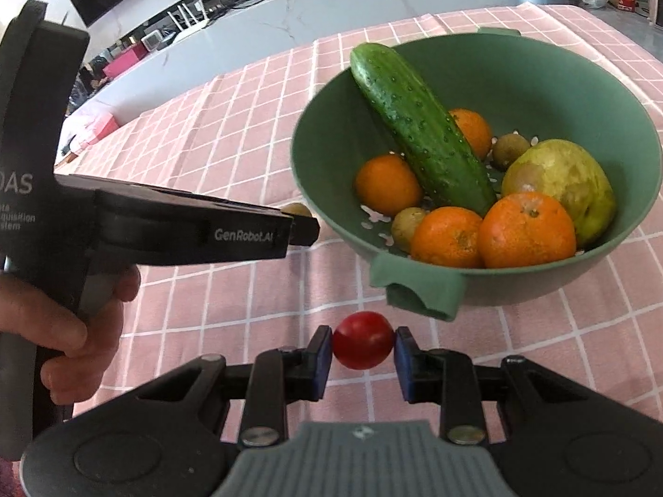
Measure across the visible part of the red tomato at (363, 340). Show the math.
Physical size ≈ 2.3 cm
Edge pixels: (363, 311), (363, 370)
Size in the image = 370 - 311 = 59 px
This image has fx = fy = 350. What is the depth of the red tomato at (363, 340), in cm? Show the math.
Distance from the camera = focal length * physical size / size in the image = 350 * 2.3 / 59 = 13.6 cm
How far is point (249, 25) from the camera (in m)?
1.34
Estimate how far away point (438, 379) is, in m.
0.09
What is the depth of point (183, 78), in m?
1.49
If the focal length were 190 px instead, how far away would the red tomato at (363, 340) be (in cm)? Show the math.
Distance from the camera = focal length * physical size / size in the image = 190 * 2.3 / 59 = 7.4 cm
